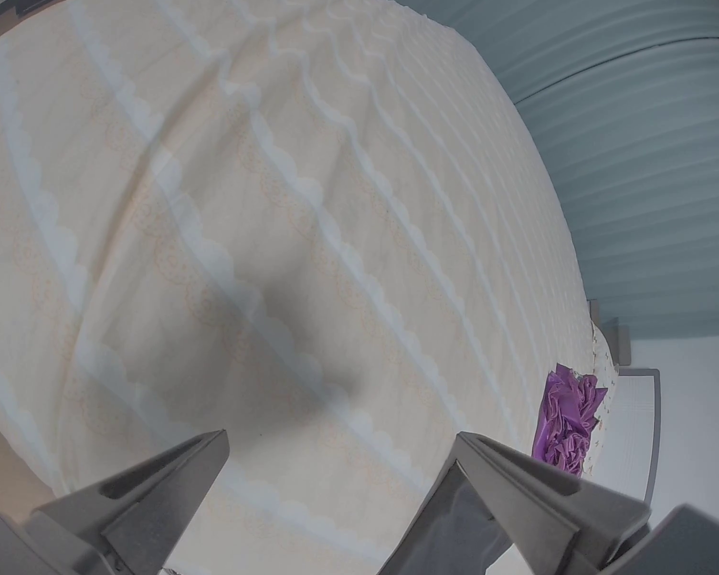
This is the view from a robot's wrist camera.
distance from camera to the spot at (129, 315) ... 87 mm.
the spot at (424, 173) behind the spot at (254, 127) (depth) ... 107 mm.
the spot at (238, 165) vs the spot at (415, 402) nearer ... The spot at (238, 165).
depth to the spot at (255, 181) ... 140 mm.
